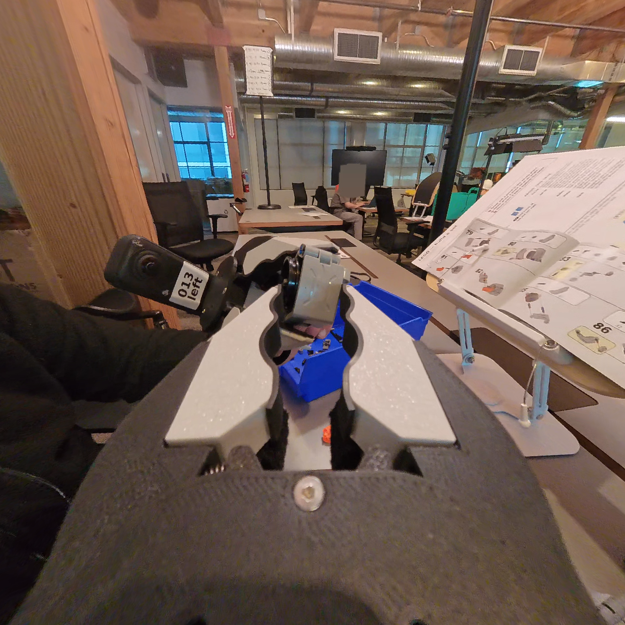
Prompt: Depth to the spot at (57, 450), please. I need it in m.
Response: 0.26 m

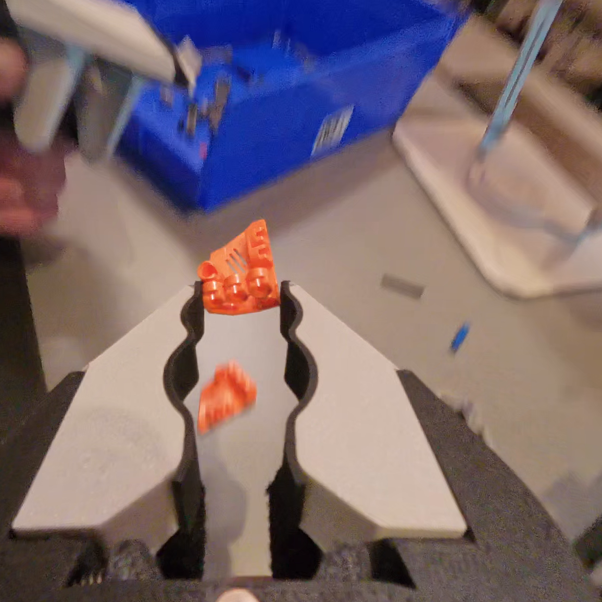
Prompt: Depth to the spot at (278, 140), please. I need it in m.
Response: 0.32 m

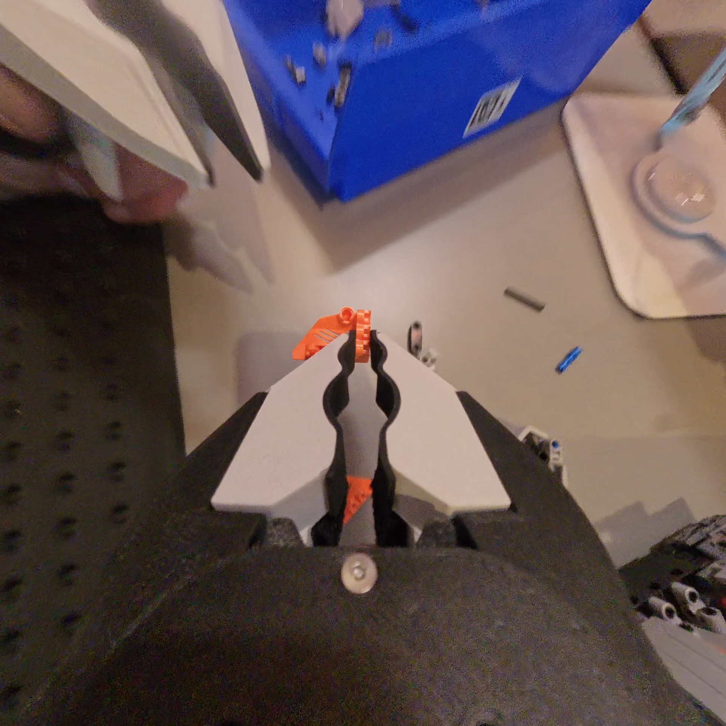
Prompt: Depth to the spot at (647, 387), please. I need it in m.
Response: 0.23 m

